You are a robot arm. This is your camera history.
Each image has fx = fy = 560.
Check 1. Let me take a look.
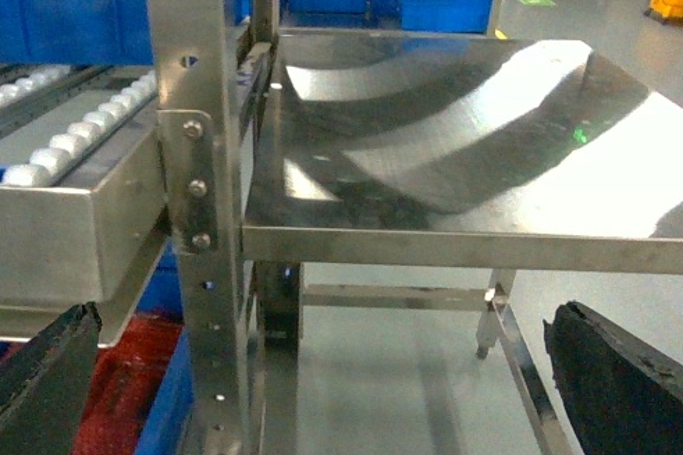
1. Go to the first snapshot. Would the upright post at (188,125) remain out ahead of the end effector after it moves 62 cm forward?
No.
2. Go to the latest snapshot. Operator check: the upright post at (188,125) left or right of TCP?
Left.
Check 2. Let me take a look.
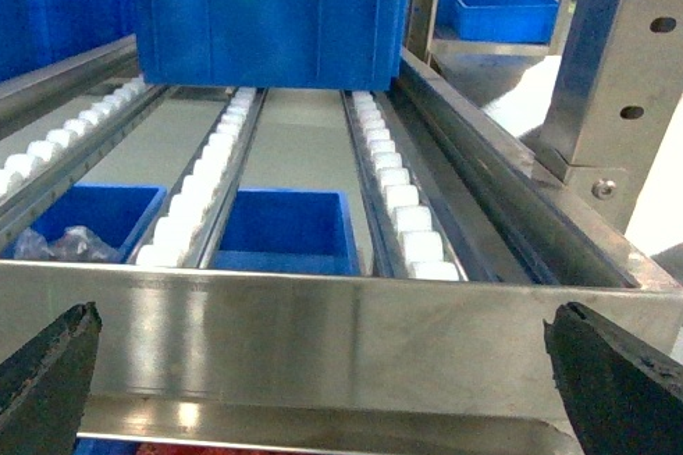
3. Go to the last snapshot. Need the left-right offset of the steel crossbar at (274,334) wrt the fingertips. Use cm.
0.8 cm left.
